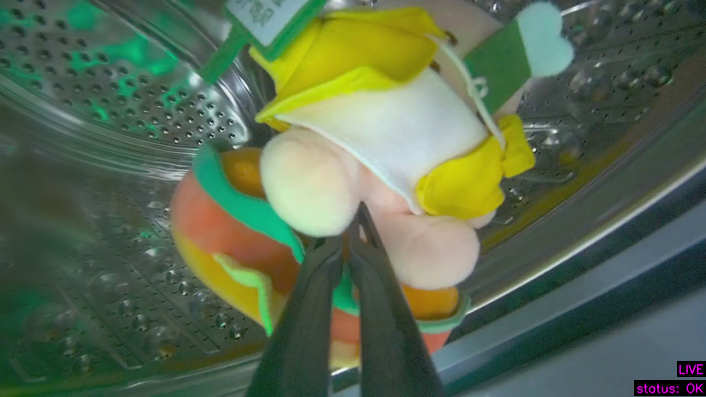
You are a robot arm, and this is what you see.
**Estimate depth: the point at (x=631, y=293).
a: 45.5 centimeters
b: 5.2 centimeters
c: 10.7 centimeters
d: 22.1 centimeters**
c

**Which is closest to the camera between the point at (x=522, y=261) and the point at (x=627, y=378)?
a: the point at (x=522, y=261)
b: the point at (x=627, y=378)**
b

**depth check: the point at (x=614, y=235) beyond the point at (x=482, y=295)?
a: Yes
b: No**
b

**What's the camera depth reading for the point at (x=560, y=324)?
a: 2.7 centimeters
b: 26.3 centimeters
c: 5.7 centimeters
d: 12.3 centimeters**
d

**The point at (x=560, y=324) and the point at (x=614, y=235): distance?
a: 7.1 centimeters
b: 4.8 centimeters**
b

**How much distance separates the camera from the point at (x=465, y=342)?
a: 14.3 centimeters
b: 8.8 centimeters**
a

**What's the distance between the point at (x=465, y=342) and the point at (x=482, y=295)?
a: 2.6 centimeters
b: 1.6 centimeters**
a

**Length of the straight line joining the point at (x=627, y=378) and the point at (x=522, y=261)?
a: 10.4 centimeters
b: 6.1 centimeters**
b

